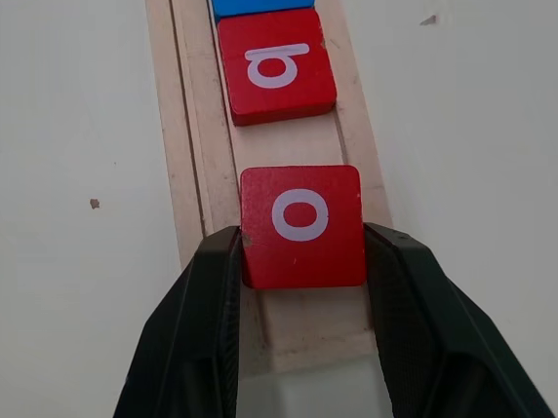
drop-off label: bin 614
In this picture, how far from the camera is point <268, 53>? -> 11.3 centimetres
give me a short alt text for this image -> Gripper holding a letter block over a wooden tray
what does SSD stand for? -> solid-state drive
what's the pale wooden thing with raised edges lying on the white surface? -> It's a shallow wooden tray that holds the letter blocks.
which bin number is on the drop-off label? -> The drop-off label says bin 614.
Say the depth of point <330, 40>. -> 13.3 centimetres
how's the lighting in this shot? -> soft and a bit dim
